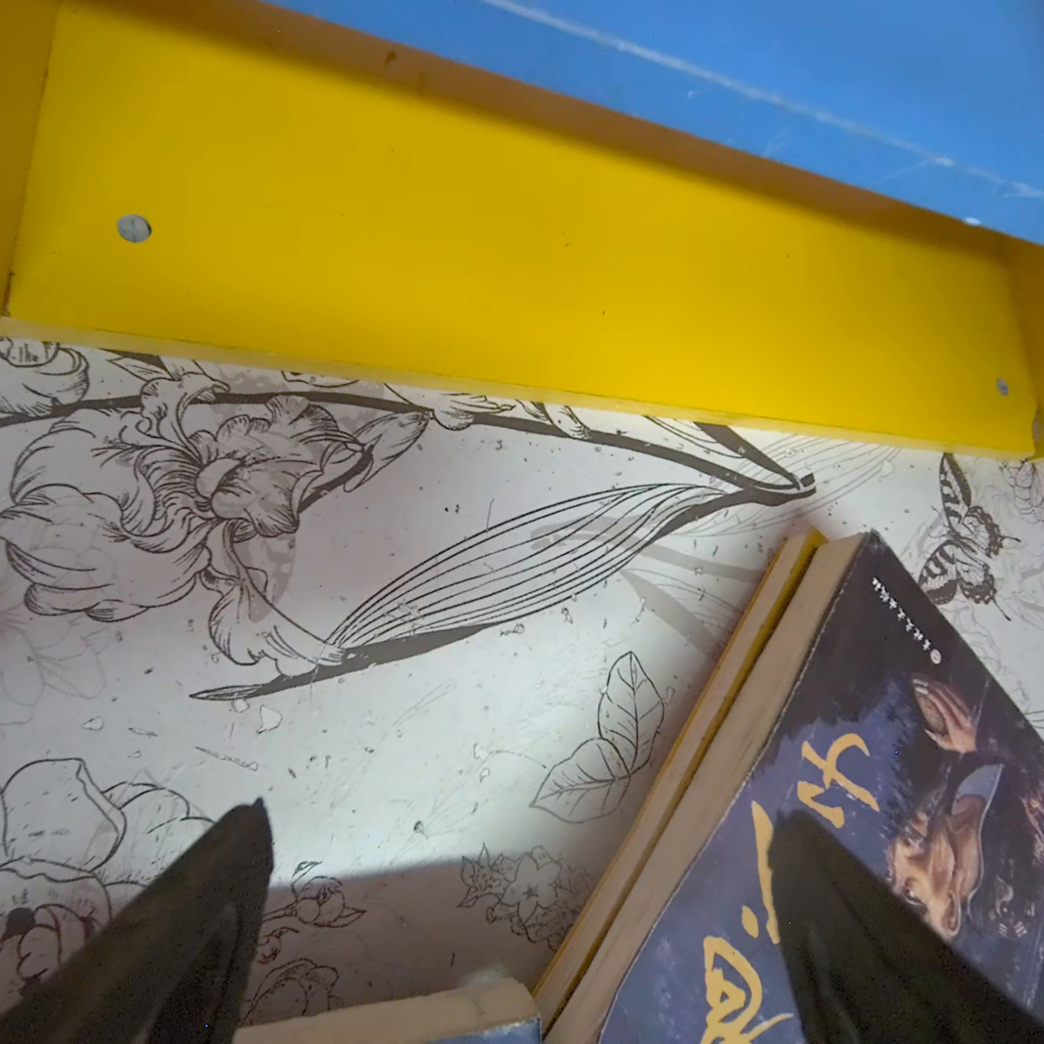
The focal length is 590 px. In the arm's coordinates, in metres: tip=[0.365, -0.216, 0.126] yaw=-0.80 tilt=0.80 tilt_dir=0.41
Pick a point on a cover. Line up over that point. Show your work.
Cover: pixel (901, 748)
Going straight down, the gripper lands at: (396, 763)
Error right in the picture: about 0.180 m
Error up in the picture: about 0.001 m
Picture right, in the arm's axes = (cos(yaw), sin(yaw)) = (cos(-0.80), sin(-0.80)) = (0.697, -0.717)
Picture up, in the arm's axes = (-sin(yaw), cos(yaw)) = (0.717, 0.697)
Move = error right * picture right + error up * picture up = 0.180 * (0.697, -0.717) + 0.001 * (0.717, 0.697) = (0.126, -0.128) m
Goal = tip + move = (0.365, -0.216) + (0.126, -0.128) = (0.491, -0.344) m
Length of the move = sqrt(0.126^2 + (-0.128)^2) = 0.180 m
Lined up to begin with (within 0.02 m)? 0.180 >= 0.02, so no
